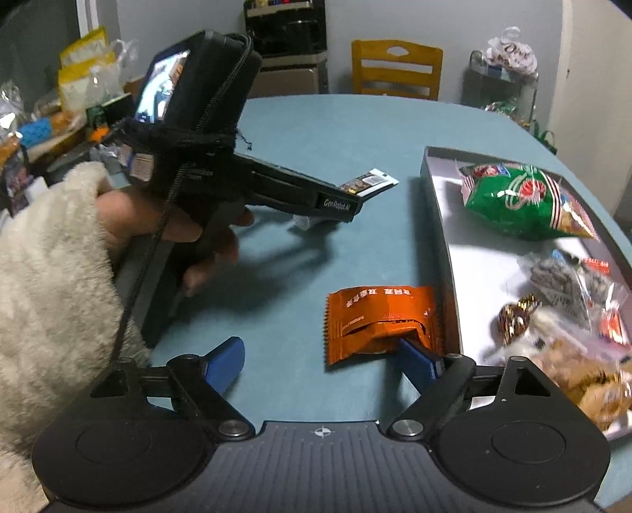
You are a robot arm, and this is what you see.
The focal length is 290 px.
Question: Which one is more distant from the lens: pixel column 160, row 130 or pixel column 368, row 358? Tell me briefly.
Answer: It would be pixel column 368, row 358.

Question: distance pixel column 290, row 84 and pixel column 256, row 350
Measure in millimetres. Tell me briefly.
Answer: I get 1201 mm.

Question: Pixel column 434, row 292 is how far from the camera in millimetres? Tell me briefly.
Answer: About 196 mm.

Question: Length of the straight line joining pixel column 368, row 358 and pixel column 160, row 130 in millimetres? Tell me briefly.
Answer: I'd say 158 mm.

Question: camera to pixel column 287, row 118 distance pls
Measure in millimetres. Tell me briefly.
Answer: Roughly 511 mm.

